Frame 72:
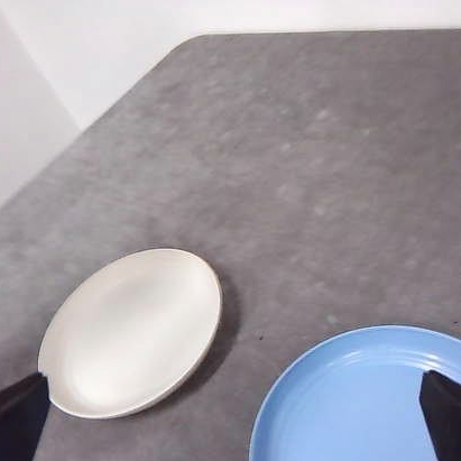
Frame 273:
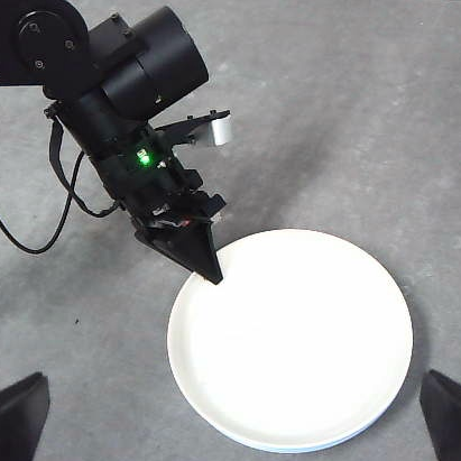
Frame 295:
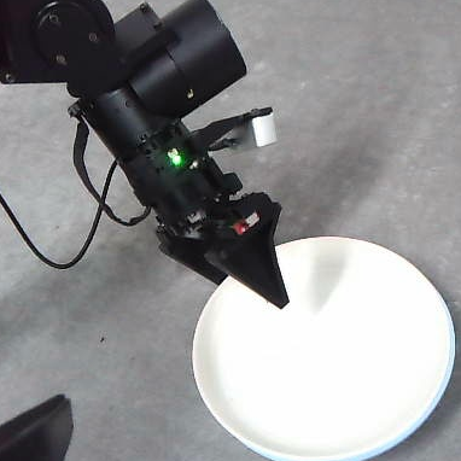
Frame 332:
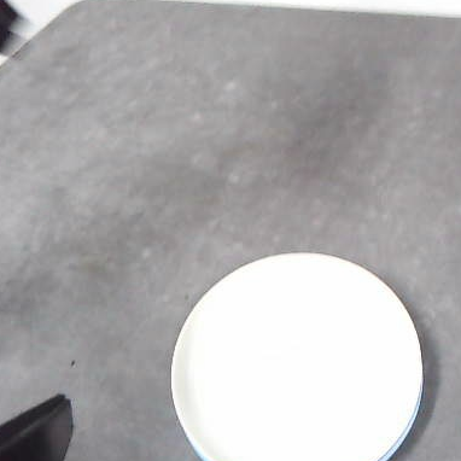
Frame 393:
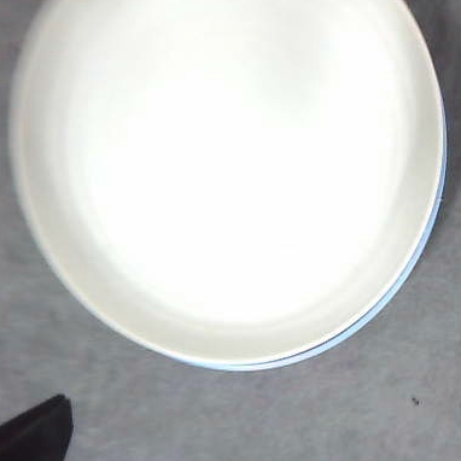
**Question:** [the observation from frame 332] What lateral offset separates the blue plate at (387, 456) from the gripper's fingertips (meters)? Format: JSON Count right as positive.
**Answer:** {"right_m": 0.084}

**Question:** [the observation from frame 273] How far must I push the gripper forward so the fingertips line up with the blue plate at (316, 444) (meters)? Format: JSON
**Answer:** {"value_m": 0.205}

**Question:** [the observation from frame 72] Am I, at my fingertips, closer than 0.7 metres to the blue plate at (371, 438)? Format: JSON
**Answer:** {"value": true}

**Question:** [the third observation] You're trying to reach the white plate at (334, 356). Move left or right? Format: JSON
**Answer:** {"value": "right"}

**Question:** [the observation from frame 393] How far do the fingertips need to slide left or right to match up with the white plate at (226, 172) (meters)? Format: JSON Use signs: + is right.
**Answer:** {"right_m": -0.024}

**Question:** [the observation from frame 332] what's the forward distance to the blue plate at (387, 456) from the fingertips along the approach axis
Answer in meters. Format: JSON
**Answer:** {"value_m": 0.221}

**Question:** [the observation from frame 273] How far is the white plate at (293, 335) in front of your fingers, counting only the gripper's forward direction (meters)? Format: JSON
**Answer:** {"value_m": 0.298}

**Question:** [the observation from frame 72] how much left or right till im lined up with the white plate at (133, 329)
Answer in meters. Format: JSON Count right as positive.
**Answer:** {"right_m": -0.106}

